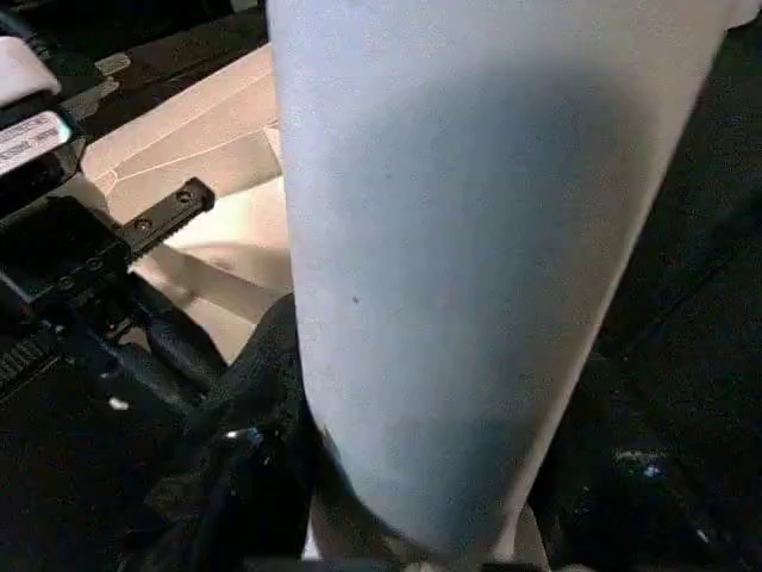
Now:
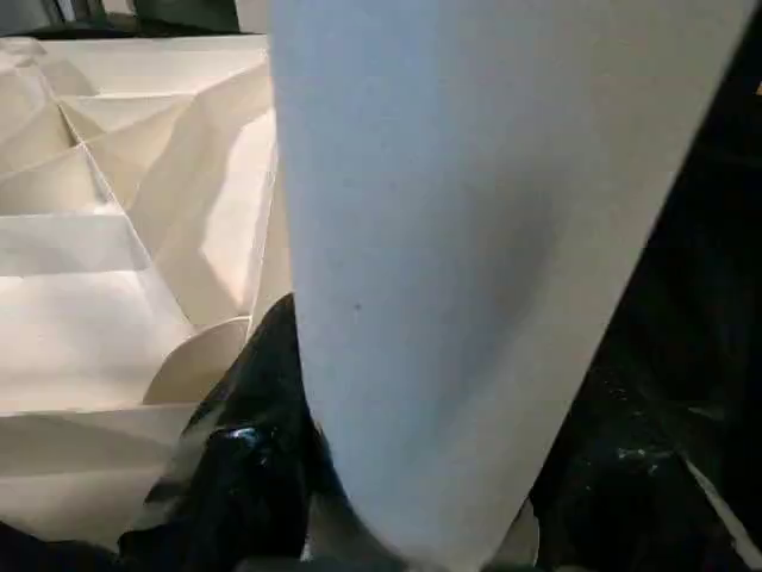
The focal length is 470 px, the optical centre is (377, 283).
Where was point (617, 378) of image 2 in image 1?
on the gripper
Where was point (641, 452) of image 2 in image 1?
on the gripper
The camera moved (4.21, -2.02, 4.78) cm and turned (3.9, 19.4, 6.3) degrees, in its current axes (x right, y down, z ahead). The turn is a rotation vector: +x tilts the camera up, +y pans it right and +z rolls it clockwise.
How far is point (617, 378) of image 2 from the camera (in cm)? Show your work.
In image 1: it moves with the camera, so can't triangulate
Estimated depth: about 7.8 cm
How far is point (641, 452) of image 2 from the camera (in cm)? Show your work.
In image 1: it moves with the camera, so can't triangulate
Estimated depth: about 6.5 cm
